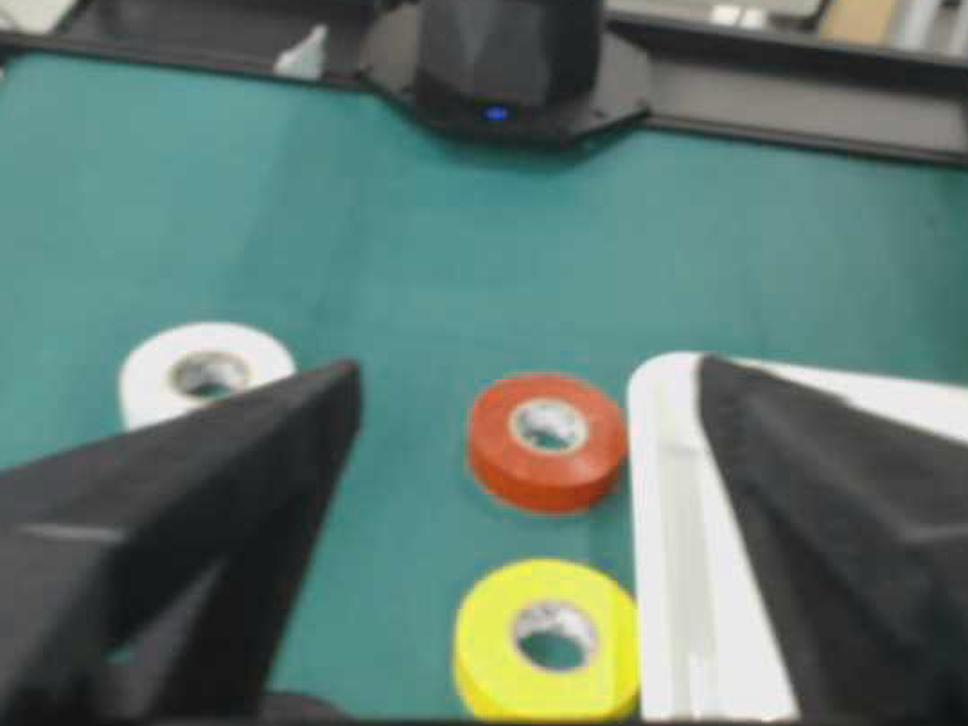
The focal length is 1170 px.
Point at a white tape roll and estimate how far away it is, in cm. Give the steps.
Pixel: (207, 362)
Endpoints: (119, 393), (269, 338)
Size in pixels = √((269 - 119)² + (393 - 338)²) = 160 px
True size ≈ 7.2 cm
Distance from the camera = focal length · true size / size in pixels = 1170 · 7.2 / 160 = 52.6 cm
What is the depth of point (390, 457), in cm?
51.8
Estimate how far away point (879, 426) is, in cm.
11.5
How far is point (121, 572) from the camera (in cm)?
9.0
